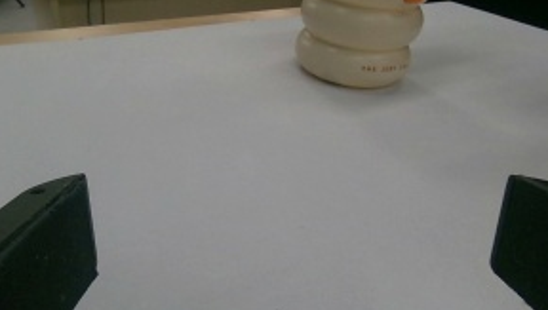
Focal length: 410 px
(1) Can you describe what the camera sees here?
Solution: A rounded, ridged cream object with small lettering near its base stands towards the back of a flat surface, and its top is cut off by the frame. A little orange shows at its upper edge. Two dark jaws come in from the left and right sides.
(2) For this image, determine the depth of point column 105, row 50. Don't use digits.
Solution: thirty-seven centimetres
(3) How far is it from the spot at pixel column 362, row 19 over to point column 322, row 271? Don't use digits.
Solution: twenty-two centimetres
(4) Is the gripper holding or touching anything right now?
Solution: No, nothing is between its jaws.
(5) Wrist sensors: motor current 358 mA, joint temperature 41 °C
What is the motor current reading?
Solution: 358 mA
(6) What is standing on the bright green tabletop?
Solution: The tabletop is pale grey or white, not green; a ridged object stands on it.
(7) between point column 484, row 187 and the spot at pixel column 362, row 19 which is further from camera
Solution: the spot at pixel column 362, row 19
